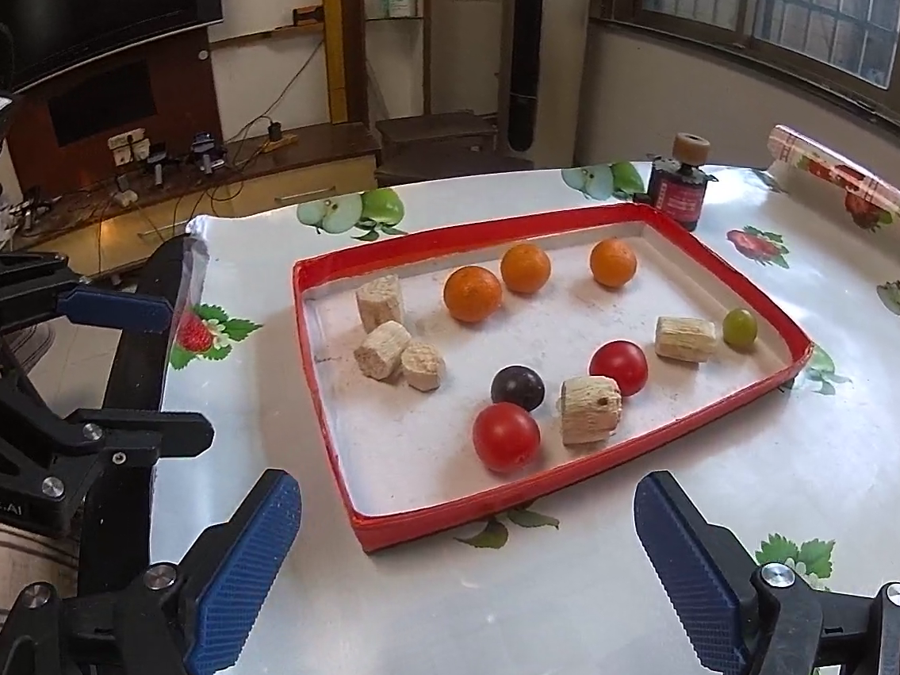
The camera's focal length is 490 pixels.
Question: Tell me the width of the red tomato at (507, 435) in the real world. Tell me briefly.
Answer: Around 3.0 cm across.

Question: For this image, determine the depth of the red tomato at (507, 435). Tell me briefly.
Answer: Around 21.7 cm.

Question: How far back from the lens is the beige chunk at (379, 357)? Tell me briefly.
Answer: Around 26.1 cm.

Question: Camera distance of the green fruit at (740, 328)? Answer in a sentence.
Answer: The depth is 28.8 cm.

